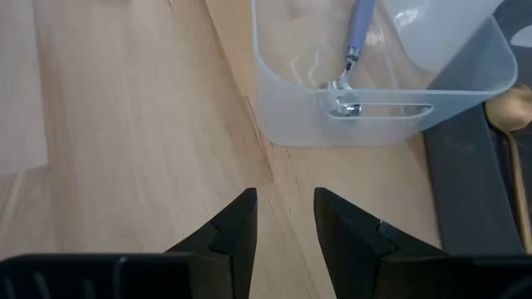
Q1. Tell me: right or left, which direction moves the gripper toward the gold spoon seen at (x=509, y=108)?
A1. Right.

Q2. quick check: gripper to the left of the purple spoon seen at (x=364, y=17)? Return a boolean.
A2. True

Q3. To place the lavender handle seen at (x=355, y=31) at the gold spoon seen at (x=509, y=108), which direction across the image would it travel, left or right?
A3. Right.

